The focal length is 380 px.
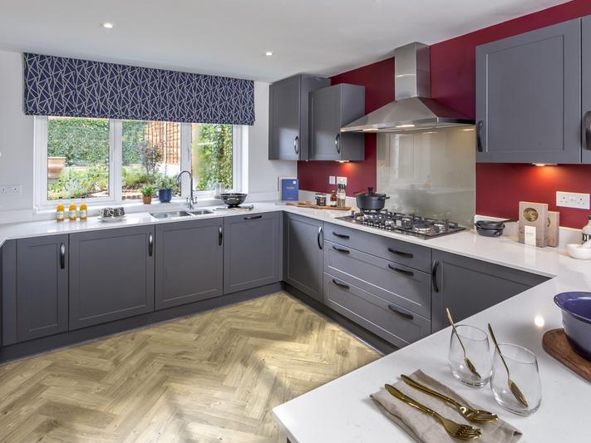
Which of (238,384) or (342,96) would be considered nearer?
(238,384)

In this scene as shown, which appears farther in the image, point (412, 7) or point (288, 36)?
point (288, 36)

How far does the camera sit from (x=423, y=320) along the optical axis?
2651 millimetres

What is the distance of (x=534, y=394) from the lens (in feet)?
2.82

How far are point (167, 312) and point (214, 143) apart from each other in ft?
6.55

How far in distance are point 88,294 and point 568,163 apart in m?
3.34

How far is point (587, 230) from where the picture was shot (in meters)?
2.30

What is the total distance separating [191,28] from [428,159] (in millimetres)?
2154

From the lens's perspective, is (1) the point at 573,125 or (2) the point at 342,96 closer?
(1) the point at 573,125

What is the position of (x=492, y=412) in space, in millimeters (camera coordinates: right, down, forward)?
(422, 412, 869)

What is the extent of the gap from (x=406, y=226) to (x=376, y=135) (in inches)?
50.2

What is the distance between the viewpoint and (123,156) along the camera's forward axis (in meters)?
3.78

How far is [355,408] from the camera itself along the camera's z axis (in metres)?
0.87

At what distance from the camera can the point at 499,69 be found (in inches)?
94.7

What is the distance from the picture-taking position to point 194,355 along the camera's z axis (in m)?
2.84

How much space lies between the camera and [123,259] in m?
3.09

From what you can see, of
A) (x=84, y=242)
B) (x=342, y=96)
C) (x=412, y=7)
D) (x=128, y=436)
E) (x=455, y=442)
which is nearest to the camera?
(x=455, y=442)

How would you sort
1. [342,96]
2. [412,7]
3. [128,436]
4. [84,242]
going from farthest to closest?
[342,96] > [84,242] > [412,7] > [128,436]

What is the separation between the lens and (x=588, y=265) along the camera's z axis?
214 cm

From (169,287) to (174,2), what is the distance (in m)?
2.26

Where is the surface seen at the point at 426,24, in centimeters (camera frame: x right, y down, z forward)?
(91, -139, 272)

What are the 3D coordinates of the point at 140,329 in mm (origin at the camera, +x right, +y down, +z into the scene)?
(-1339, 924, 3234)

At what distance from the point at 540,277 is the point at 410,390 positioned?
1473 millimetres
